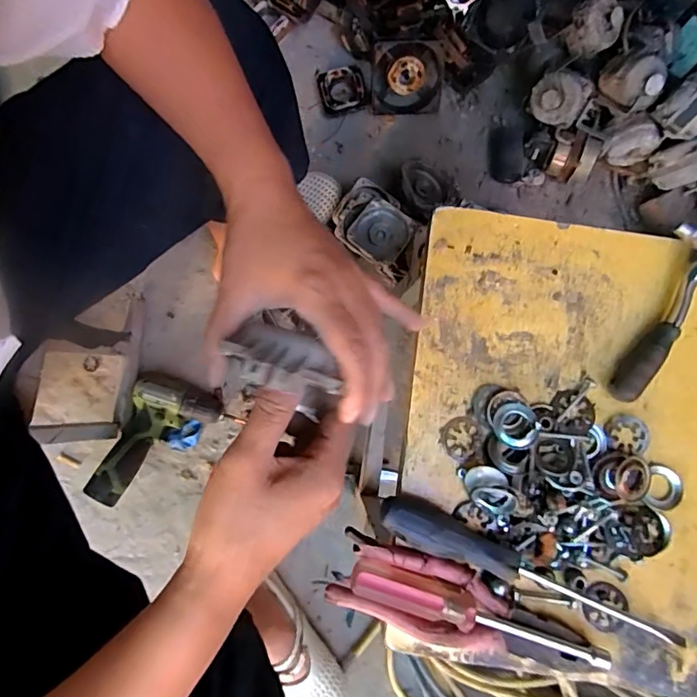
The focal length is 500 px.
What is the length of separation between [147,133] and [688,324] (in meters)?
0.46

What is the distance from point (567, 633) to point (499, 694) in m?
0.51

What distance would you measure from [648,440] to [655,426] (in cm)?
1.3

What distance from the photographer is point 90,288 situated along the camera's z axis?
1.558 feet

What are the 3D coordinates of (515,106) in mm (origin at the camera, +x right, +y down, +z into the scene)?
(296, -436, 852)

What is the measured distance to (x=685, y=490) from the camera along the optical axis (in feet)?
1.30

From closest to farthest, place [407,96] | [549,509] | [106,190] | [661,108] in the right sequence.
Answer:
1. [549,509]
2. [106,190]
3. [661,108]
4. [407,96]

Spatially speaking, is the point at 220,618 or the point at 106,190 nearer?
the point at 220,618

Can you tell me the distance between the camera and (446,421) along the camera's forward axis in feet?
1.28

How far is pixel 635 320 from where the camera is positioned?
1.308ft

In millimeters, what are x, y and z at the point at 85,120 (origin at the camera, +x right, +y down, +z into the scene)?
(-216, -188, 378)

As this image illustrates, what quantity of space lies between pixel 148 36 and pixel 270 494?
29.6 centimetres

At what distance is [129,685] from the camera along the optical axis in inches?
10.00

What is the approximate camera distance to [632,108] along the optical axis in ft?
2.50

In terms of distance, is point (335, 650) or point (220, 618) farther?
point (335, 650)

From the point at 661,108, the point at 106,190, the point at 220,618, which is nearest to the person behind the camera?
the point at 220,618

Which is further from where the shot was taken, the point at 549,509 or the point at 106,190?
the point at 106,190

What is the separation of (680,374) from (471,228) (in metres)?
0.20

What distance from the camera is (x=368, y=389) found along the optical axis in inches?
11.36

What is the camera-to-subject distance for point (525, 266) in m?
0.40

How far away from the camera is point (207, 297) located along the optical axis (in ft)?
2.72

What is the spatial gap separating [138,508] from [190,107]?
0.68 meters

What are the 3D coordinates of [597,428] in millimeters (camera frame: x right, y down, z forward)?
(188, 57, 393)
